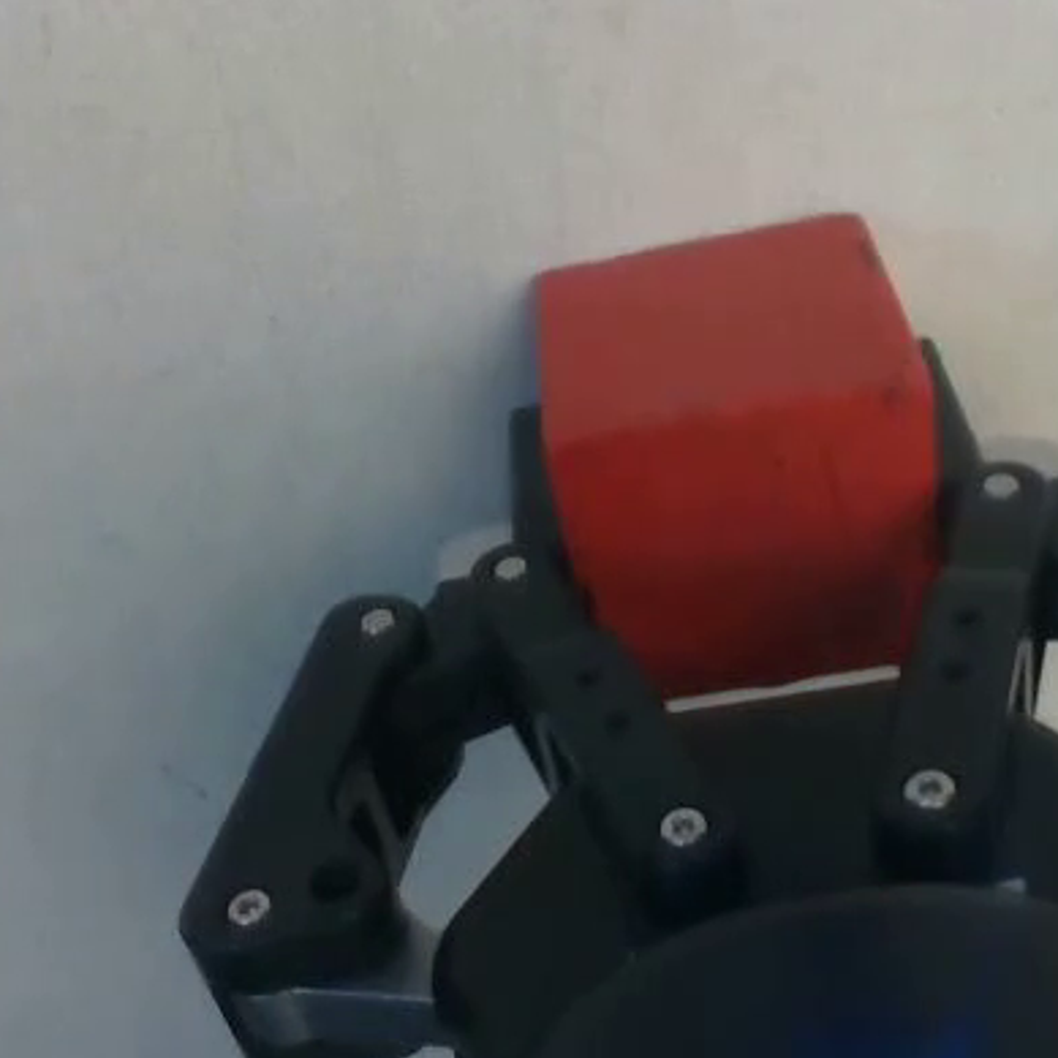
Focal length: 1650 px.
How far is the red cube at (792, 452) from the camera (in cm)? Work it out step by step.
Real size: about 4.7 cm
Opposite edges: (551, 494), (937, 427)
Size in the image = sqrt((937 - 551)^2 + (494 - 427)^2) = 392 px
Depth = focal length * real size / size in the image = 1650 * 4.7 / 392 = 19.8 cm
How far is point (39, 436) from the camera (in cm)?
26.0
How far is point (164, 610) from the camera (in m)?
0.282
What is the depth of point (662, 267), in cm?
23.9
